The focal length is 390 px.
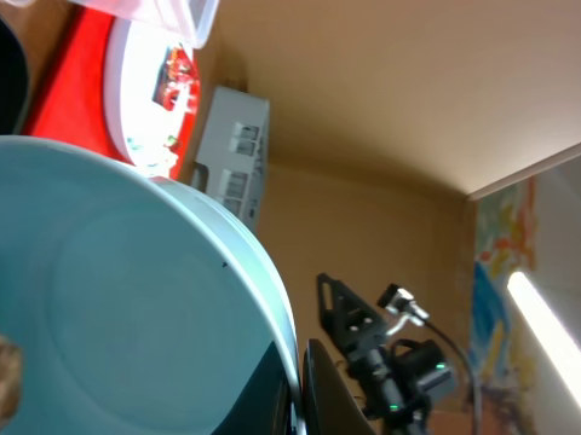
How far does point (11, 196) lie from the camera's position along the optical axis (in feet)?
0.36

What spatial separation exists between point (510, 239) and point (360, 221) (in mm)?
1825

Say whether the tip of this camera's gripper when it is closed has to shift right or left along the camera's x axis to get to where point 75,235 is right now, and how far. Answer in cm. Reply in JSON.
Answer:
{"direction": "left", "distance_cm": 7.1}

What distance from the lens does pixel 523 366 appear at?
92.35 inches

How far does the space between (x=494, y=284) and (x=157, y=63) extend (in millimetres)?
2547

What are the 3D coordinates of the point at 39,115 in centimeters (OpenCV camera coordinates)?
(-15.8, -6.4, 24.9)

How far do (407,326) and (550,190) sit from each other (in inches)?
97.62

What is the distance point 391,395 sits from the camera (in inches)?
20.50

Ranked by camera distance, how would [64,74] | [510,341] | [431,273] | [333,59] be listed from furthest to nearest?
[510,341] > [431,273] > [333,59] > [64,74]

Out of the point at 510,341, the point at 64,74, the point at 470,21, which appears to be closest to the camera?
the point at 64,74

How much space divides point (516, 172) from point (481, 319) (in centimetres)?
176.3

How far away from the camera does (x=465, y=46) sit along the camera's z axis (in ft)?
1.96

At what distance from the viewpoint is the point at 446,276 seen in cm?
109.2

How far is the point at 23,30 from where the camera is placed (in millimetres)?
230

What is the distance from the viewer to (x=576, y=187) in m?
2.48

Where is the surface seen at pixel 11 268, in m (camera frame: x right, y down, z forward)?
(-0.089, 0.016, 0.126)

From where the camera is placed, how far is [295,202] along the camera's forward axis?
3.732 ft

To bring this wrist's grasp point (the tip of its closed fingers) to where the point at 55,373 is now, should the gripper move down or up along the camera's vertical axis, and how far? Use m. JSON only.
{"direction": "down", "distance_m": 0.020}

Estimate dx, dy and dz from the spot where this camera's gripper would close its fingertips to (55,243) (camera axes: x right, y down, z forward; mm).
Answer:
(-78, -26, 33)

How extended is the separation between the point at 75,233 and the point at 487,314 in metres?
2.69

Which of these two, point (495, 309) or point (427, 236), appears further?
point (495, 309)

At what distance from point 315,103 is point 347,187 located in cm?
37.2

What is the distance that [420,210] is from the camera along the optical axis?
1.13 metres

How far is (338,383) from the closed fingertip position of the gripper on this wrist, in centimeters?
2.7

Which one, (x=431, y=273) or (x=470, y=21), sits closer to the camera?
(x=470, y=21)

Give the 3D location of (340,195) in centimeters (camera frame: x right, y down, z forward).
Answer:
(14.6, -6.5, 114.0)

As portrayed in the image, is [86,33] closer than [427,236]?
Yes
